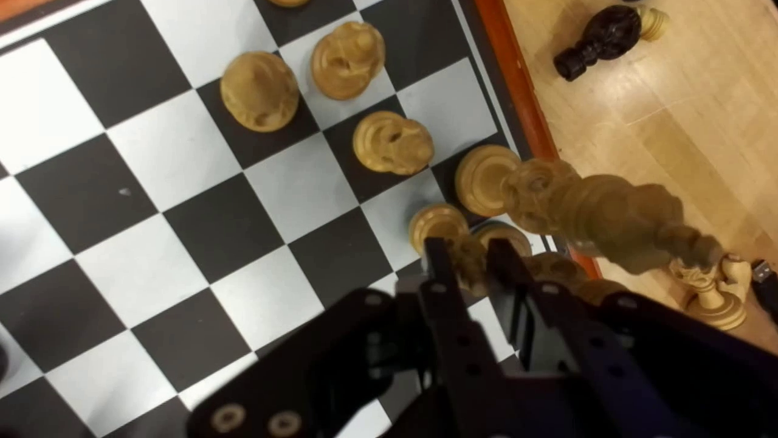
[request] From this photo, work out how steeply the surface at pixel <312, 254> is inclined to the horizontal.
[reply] About 0°.
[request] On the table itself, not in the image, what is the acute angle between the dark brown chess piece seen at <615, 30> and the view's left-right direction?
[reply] About 24°.
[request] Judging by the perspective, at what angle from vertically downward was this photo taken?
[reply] About 18°.
